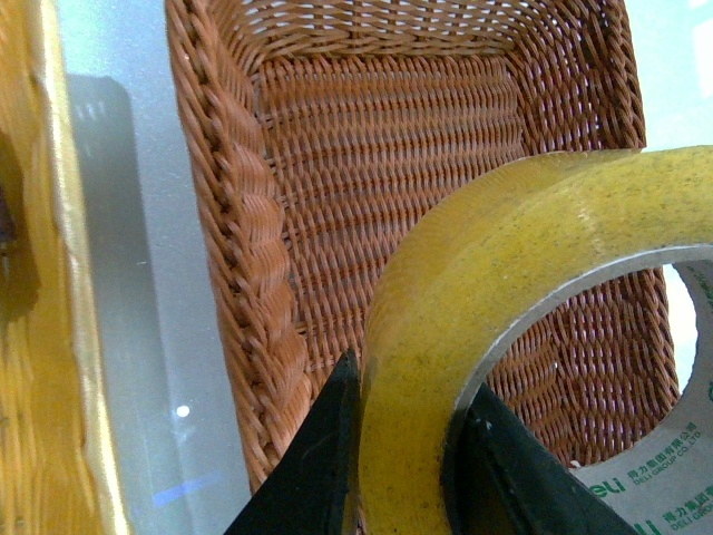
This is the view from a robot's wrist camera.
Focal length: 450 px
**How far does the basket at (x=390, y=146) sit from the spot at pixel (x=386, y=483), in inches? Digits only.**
7.9

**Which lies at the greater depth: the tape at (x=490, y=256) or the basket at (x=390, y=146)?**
basket

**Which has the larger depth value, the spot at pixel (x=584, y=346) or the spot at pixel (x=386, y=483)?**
spot at pixel (x=584, y=346)

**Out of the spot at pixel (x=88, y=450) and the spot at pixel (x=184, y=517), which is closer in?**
spot at pixel (x=88, y=450)

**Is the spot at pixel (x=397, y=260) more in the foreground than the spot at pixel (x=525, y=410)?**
yes

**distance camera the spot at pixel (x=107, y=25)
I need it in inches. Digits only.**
7.9

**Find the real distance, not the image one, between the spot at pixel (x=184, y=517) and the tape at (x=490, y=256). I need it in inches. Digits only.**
8.1

